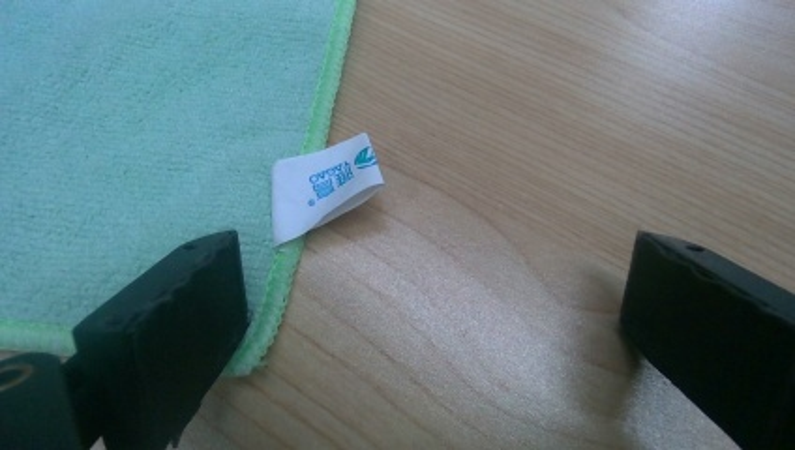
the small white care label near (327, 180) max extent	3 cm
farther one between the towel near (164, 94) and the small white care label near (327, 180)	the towel
